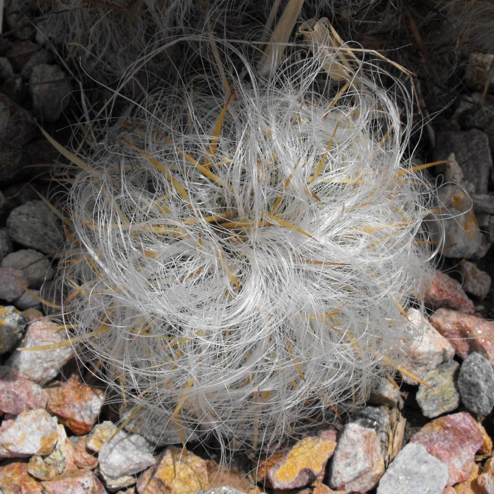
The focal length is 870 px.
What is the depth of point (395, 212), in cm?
34.6
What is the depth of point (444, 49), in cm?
38.2
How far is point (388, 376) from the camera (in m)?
0.342
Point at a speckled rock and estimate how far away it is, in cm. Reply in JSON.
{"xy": [425, 349], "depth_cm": 35.1}
